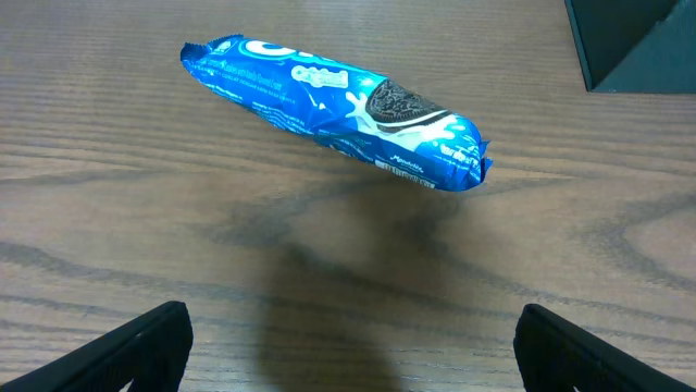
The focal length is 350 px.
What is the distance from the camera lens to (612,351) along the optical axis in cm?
6.7

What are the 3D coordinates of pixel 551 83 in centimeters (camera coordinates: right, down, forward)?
(13.8, -7.8, 24.0)

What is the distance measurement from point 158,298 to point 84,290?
0.141 ft

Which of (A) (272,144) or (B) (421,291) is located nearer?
(B) (421,291)

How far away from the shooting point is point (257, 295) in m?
0.193

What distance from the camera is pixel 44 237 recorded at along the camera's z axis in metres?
0.205

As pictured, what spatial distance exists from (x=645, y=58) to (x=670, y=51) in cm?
1.1

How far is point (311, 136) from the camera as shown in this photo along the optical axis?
0.679ft

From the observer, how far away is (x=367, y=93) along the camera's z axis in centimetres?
19.2

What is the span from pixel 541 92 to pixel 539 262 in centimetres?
11.8

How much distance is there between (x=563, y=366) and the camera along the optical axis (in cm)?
7.4

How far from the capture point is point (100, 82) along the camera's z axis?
24.5 centimetres

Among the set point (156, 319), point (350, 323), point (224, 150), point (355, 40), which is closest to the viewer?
point (156, 319)

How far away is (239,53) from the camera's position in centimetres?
20.0

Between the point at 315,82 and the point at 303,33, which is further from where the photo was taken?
the point at 303,33

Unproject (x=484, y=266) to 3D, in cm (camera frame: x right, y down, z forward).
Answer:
(7.5, 3.9, 19.7)

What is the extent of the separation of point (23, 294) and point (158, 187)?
90 millimetres

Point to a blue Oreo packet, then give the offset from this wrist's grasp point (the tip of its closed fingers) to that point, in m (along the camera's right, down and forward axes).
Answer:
(338,109), offset (-0.006, -0.081, 0.098)
